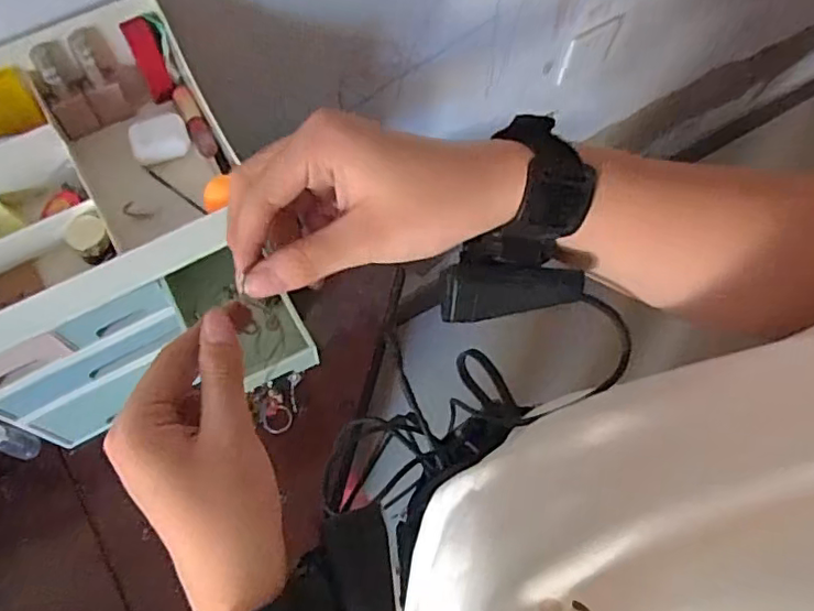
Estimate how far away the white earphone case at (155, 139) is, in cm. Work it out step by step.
Opposite edges: (131, 148), (187, 130)
Actual size ≈ 5.3 cm
Apparent size = sqrt((187 - 131)^2 + (148 - 130)^2) = 59 px
Focal length ≈ 620 px
Distance from the camera = focal length * actual size / apparent size = 620 * 5.3 / 59 = 55.7 cm
